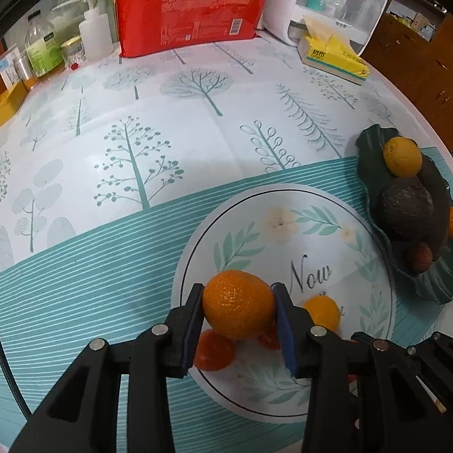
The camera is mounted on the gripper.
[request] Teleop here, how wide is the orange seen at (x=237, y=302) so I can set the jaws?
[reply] The real width of the orange seen at (x=237, y=302) is roughly 3.6 cm.
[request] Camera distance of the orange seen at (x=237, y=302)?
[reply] The depth of the orange seen at (x=237, y=302) is 9.6 cm.
